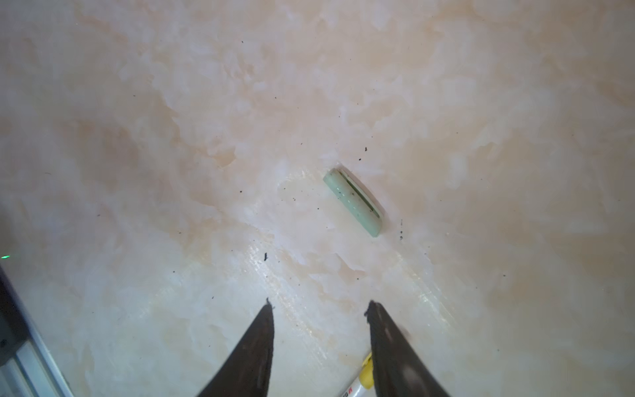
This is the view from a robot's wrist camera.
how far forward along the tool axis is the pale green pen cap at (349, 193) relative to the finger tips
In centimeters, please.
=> Approx. 8.6 cm.
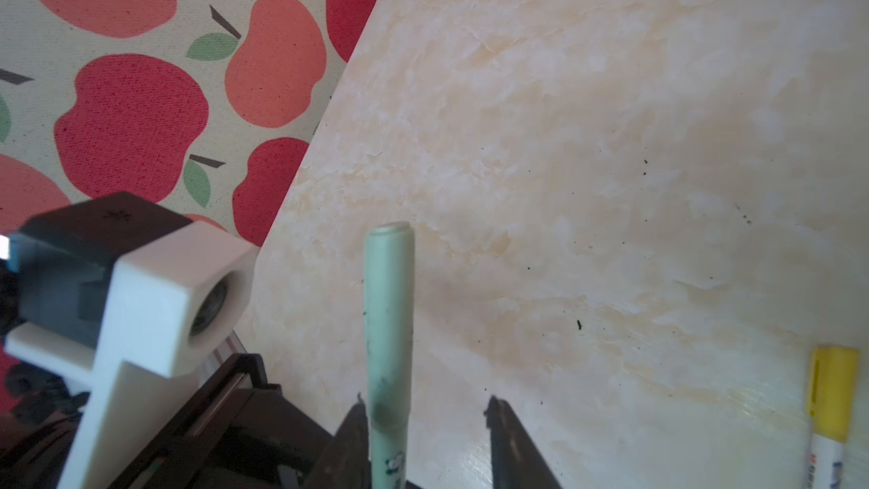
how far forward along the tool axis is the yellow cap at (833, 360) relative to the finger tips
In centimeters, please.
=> Approx. 5.9 cm.
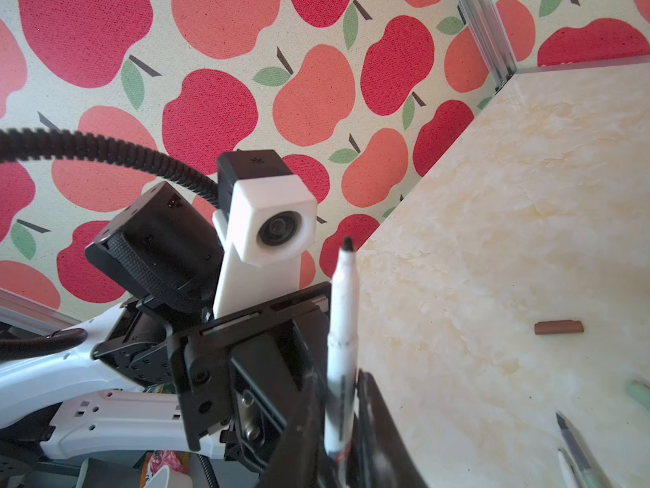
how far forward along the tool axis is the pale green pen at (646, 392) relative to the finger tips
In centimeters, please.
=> Approx. 8.2 cm.
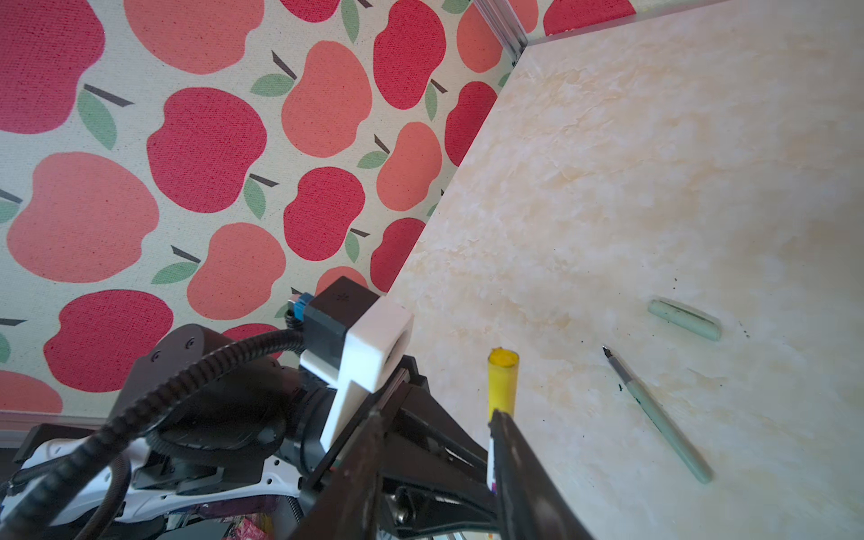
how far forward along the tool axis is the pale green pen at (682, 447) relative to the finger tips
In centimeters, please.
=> Approx. 9.8 cm.
